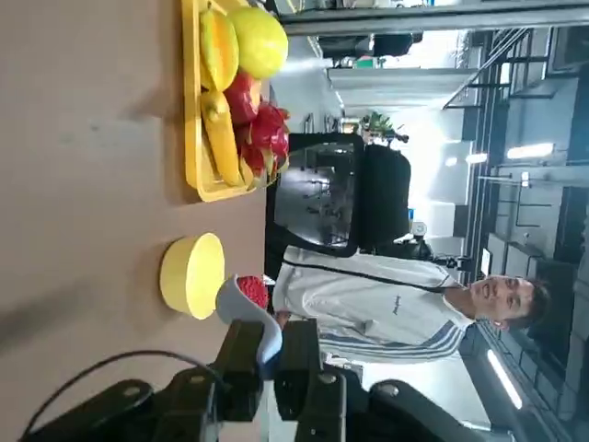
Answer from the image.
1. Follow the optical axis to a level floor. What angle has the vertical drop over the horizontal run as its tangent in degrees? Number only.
13
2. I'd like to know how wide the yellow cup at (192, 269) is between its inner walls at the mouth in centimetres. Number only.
10.9
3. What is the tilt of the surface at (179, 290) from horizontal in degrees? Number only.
78
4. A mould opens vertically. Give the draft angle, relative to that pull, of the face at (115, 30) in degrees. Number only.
90
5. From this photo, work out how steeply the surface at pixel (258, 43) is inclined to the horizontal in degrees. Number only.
50
